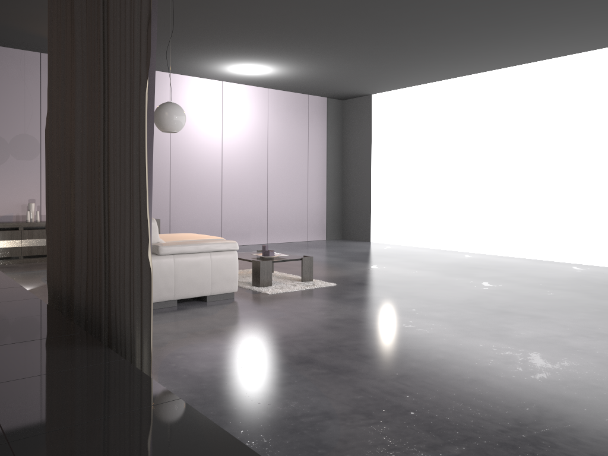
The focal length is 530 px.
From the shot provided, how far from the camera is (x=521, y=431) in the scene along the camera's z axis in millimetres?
2167

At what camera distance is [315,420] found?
226 centimetres

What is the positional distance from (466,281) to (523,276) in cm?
85

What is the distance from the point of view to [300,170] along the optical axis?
10652 millimetres

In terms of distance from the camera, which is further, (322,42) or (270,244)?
(270,244)

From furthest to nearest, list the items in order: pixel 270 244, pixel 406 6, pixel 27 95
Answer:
pixel 270 244 → pixel 27 95 → pixel 406 6

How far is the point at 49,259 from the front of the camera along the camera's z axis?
12.1 ft

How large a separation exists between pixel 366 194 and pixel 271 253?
5363 millimetres

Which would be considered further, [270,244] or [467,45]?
[270,244]

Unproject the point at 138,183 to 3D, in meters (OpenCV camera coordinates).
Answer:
(-0.76, -0.09, 2.41)

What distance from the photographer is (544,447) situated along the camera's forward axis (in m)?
2.03

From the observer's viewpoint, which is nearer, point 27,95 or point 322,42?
point 322,42

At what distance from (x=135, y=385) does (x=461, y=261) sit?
6.53m

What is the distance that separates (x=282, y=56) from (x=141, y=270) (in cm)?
591

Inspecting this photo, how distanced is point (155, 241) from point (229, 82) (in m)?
5.57

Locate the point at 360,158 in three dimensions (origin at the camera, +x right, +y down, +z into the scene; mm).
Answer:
(1170, -900, 10963)

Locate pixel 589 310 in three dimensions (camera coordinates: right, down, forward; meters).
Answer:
(2.43, 0.92, 4.47)

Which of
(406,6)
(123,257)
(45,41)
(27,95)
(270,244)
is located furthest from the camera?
(270,244)

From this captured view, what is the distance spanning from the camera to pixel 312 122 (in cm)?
1081

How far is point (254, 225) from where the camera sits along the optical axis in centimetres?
998

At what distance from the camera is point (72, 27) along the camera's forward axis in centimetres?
328

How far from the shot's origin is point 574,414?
234 centimetres

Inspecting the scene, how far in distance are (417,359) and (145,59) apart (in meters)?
2.22
